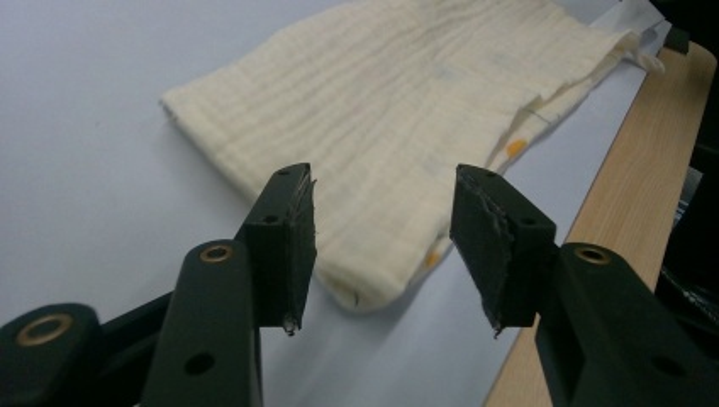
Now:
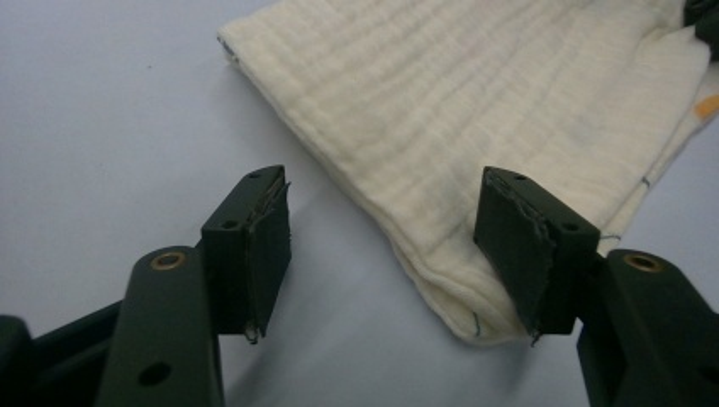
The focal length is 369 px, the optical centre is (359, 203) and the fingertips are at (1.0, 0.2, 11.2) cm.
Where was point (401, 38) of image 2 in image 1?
[301, 100]
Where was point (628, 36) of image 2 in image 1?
[469, 100]
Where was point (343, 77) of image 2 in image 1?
[257, 128]
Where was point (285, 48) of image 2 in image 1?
[213, 109]
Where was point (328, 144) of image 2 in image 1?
[246, 177]
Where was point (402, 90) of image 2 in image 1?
[303, 137]
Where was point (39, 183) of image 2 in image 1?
out of view
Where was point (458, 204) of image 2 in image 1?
[346, 212]
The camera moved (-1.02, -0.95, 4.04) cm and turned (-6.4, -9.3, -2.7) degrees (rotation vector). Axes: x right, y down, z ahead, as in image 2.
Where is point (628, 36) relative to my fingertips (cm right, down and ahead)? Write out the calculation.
Same point in image 1: (469, 100)
Lens distortion: small
Without the rotation = (469, 100) rotated by (6.4, 9.3, 2.7) degrees = (551, 53)
Parallax in x = 551 - 628 = -77 px
Pixels from centre = 551 - 359 = 192 px
Depth = (focal length · move right - pixels from centre · move ahead) / parallax = (369 · (-1.02) - 192 · 4.04) / (-77) = (-376.38 - 775.68) / (-77) = -1152.06 / (-77) = 15.0 cm
Right of the camera ≈ 11.1 cm
Down from the camera ≈ -6.8 cm
Offset = (right, down, depth) - fingertips = (11.1, -6.8, 15.0) - (1.0, 0.2, 11.2) = (10.1, -7.0, 3.8) cm
Between the fingers? no
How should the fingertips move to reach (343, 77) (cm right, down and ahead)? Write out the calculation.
Same point in image 1: (257, 128)
Lens distortion: small
Without the rotation = (257, 128) rotated by (6.4, 9.3, 2.7) degrees = (322, 83)
Parallax in x = 322 - 343 = -21 px
Pixels from centre = 322 - 359 = -37 px
Depth = (focal length · move right - pixels from centre · move ahead) / parallax = (369 · (-1.02) - (-37) · 4.04) / (-21) = (-376.38 - (-149.48)) / (-21) = -226.9 / (-21) = 10.8 cm
Right of the camera = (x - centre x) · depth / focal length = (343 - 359) · 10.8 / 369 = -0.5 cm
Down from the camera = (y - centre y) · depth / focal length = (77 - 203) · 10.8 / 369 = -3.7 cm
Offset = (right, down, depth) - fingertips = (-0.5, -3.7, 10.8) - (1.0, 0.2, 11.2) = (-1.5, -3.9, -0.4) cm
Between the fingers? no
